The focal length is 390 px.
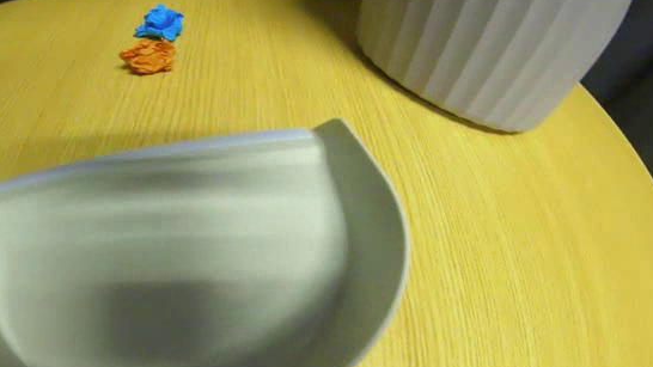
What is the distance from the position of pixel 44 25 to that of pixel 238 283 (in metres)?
0.380

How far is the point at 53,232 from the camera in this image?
0.148 metres

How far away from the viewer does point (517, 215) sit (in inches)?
9.75

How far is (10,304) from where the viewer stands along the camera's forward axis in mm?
121

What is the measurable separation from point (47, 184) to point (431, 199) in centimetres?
21.5

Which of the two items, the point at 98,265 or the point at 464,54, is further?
the point at 464,54

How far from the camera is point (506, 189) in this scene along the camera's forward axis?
0.262 metres

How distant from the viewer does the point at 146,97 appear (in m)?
0.238

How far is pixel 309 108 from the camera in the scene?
262 mm

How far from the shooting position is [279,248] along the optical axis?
0.572 feet

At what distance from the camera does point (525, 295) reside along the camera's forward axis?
0.205 metres

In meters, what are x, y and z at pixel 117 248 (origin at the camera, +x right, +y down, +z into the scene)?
(-0.095, 0.031, 0.154)

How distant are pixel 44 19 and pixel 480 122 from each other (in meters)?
0.441

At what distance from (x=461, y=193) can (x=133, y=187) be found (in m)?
0.196

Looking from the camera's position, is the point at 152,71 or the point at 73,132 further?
the point at 152,71

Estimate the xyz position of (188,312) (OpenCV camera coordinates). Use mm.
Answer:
(-57, 61, 144)

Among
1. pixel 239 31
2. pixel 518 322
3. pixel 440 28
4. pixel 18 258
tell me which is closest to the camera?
pixel 18 258

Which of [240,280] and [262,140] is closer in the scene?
[240,280]

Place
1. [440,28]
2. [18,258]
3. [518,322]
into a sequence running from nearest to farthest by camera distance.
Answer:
1. [18,258]
2. [518,322]
3. [440,28]

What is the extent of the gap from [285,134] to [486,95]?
0.167m

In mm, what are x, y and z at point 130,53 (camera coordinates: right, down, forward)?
(-134, -120, 249)

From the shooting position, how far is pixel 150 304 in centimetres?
14.1

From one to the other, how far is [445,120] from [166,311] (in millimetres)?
256
